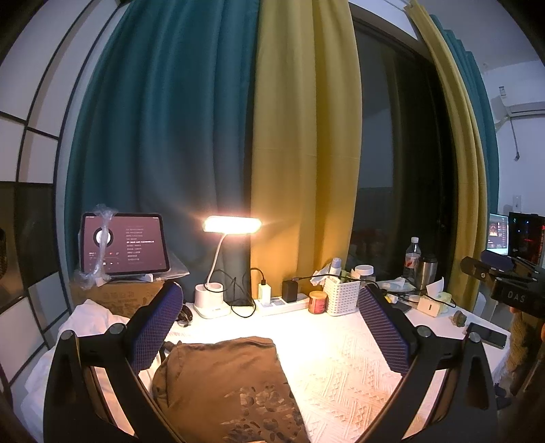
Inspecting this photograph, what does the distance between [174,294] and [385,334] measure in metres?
0.105

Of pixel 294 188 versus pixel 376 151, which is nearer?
pixel 294 188

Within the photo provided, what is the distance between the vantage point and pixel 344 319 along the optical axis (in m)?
0.582

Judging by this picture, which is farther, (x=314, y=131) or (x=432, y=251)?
(x=432, y=251)

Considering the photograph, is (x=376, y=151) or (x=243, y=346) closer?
(x=243, y=346)

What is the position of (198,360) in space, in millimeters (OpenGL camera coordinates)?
(-148, -270, -340)

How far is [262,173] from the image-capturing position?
589 millimetres

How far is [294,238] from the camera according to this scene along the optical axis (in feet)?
2.093

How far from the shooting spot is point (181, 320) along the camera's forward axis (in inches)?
19.94

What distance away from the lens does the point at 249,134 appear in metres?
0.580

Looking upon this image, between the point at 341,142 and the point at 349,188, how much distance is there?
14.5 centimetres

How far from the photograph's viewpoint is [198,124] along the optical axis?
1.598 feet

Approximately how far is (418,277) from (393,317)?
80.7 cm

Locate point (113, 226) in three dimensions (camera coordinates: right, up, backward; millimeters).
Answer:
(-413, -1, -436)

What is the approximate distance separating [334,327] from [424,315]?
330mm

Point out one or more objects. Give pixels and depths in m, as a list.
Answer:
- lit desk lamp [232, 227]: 0.494 m
- tablet [124, 245]: 0.437 m
- red jar [317, 302]: 0.619 m
- white basket [342, 296]: 0.599 m
- folded brown garment [225, 385]: 0.286 m
- power strip [283, 303]: 0.641 m

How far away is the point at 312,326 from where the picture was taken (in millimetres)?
549

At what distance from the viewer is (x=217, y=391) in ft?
0.878
